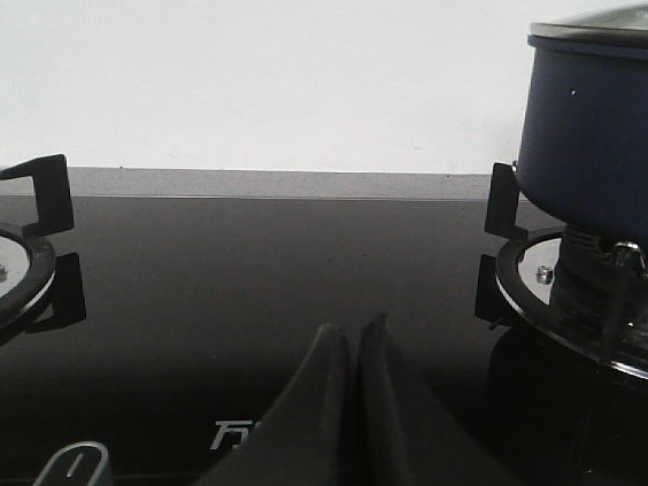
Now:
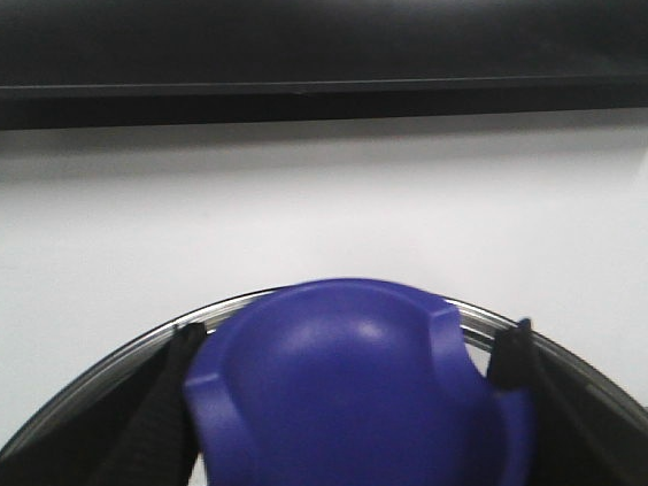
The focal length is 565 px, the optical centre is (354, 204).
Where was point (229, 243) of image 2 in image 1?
out of view
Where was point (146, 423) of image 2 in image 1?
on the gripper
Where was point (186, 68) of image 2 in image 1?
out of view
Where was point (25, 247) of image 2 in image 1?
out of view
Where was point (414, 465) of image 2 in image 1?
out of view
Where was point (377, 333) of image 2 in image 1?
out of view
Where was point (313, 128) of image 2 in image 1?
out of view
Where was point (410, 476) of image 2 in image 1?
out of view
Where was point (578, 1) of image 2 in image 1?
out of view
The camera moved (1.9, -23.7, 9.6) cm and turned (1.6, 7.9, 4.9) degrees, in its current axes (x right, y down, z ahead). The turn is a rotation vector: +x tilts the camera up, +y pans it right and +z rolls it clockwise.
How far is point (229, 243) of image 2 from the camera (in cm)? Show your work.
In image 1: out of view, so can't triangulate
Depth ~ 39.9 cm
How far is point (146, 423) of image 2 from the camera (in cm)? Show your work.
In image 1: it moves with the camera, so can't triangulate
Depth ~ 7.8 cm
